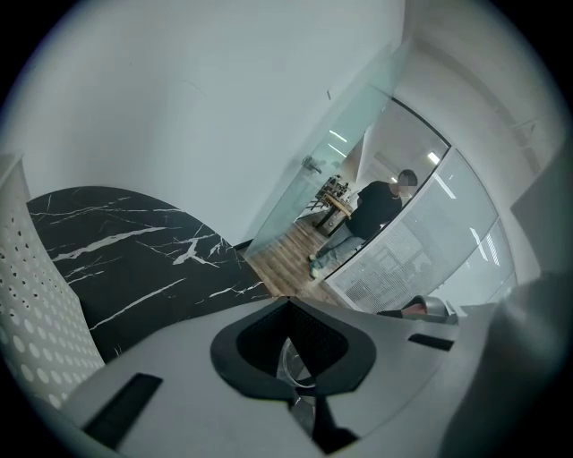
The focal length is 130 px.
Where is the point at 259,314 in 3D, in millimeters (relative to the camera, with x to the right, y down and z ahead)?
(-17, 53, 76)

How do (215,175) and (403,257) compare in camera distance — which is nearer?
(215,175)

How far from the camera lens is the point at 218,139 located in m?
0.387

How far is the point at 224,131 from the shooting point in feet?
1.239

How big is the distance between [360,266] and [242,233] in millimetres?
1360

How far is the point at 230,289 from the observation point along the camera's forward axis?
254 millimetres

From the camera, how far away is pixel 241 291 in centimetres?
26.6

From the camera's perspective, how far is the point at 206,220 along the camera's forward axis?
0.633m

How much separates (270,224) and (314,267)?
1.030 meters

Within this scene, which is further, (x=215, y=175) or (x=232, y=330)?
(x=215, y=175)

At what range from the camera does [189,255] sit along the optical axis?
0.246 meters

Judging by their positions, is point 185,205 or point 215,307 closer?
point 215,307

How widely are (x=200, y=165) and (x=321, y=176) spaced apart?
2.909 feet

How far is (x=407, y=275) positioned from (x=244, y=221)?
1.871 meters

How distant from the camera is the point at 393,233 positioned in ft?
4.081

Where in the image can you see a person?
(371,210)

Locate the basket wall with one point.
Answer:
[35, 304]

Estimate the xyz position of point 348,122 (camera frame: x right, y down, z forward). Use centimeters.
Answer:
(45.3, -78.5, 77.8)

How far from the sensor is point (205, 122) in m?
0.308
